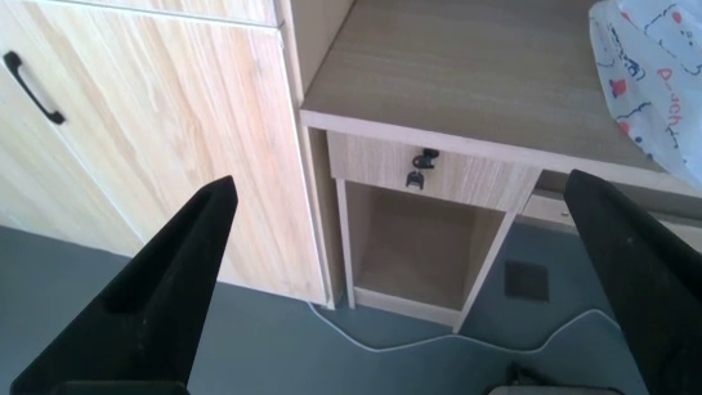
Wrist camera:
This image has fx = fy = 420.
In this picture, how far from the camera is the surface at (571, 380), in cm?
95.0
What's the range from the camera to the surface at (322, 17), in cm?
54.6
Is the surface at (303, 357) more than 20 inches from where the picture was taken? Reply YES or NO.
YES
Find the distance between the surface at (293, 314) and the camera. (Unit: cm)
106.7
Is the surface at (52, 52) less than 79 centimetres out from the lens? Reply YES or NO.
YES
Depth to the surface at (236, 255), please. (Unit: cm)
88.2
